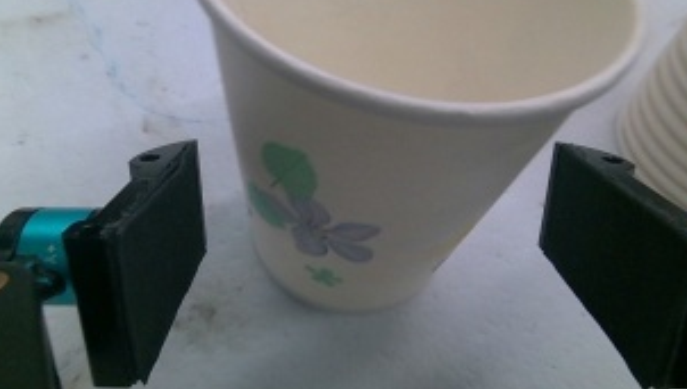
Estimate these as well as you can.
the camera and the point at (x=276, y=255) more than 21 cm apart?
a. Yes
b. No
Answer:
b. No
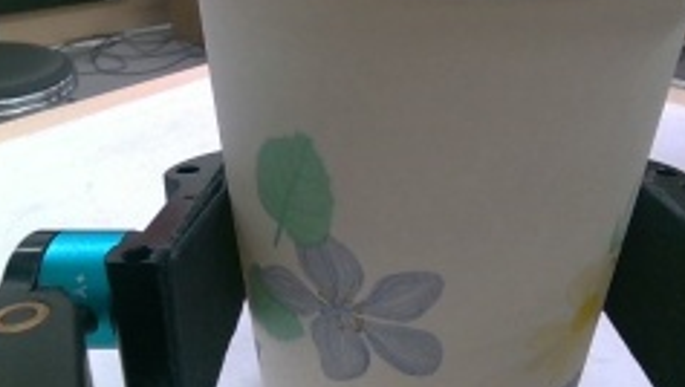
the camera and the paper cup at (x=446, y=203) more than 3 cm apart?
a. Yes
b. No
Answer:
a. Yes
